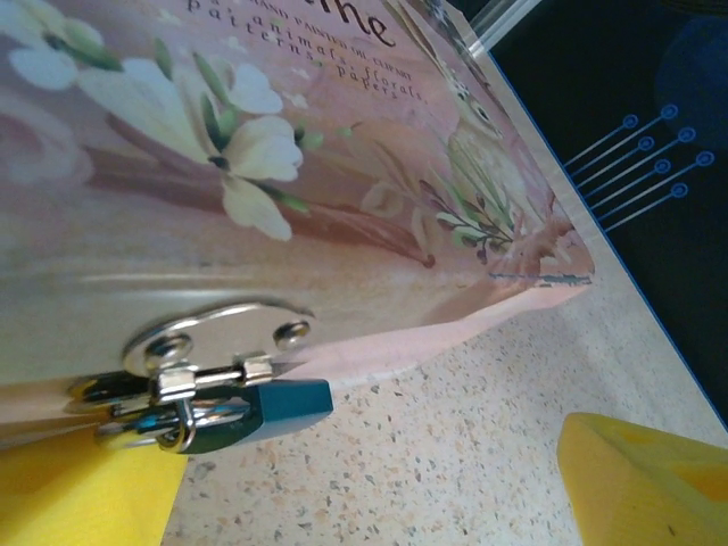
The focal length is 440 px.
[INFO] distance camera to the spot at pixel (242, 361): 0.070 metres
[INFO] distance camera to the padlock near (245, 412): 0.076 metres
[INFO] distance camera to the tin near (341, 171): 0.077 metres
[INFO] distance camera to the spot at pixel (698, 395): 0.476 metres
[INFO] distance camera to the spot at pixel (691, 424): 0.403 metres
